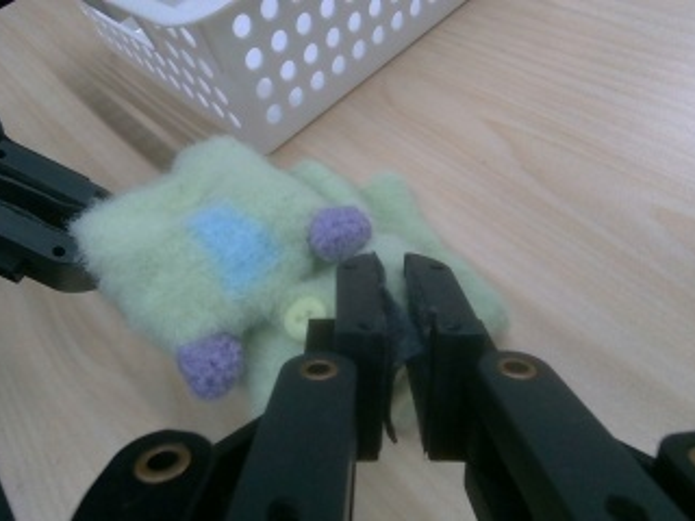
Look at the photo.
Guess how far the yellow button near (300, 315) is from the lens.
(A) 4 inches
(B) 2 inches
(C) 8 inches
(D) 1 inch

A

Need to know the nearer one: the spot at pixel (105, 83) or the spot at pixel (266, 61).
(A) the spot at pixel (105, 83)
(B) the spot at pixel (266, 61)

B

the depth at the spot at pixel (509, 98)?
(A) 9 inches
(B) 5 inches
(C) 18 inches

A

